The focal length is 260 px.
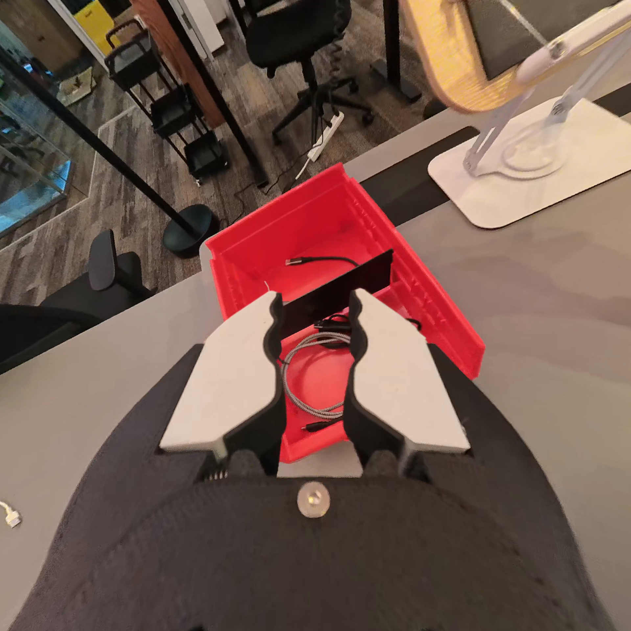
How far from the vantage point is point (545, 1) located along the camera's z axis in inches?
8.07

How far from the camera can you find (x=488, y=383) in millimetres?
285

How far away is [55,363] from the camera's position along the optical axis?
612 millimetres

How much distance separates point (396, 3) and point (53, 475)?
2.305 m

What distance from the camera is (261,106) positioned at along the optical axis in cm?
212.5

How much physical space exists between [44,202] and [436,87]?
3.773 meters

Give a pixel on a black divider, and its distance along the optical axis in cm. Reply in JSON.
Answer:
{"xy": [338, 293], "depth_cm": 32.5}

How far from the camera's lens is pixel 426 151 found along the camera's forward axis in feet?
1.445

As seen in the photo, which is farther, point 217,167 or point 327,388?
point 217,167

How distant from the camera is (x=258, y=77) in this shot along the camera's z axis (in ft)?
7.699

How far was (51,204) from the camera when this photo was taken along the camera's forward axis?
2.607 m

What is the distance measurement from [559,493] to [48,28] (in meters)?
6.674

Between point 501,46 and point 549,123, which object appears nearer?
point 501,46

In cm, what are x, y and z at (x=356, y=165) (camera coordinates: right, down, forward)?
(7.4, -27.3, 48.0)

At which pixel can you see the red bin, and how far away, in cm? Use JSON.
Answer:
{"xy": [440, 307], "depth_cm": 24.6}

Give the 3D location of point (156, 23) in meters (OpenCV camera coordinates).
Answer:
(-0.994, -1.832, 1.659)

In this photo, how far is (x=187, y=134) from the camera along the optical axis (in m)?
2.340

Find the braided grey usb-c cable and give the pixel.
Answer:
(315, 379)

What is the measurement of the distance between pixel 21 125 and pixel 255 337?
5.252 meters

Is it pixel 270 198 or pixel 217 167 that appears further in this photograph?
pixel 217 167
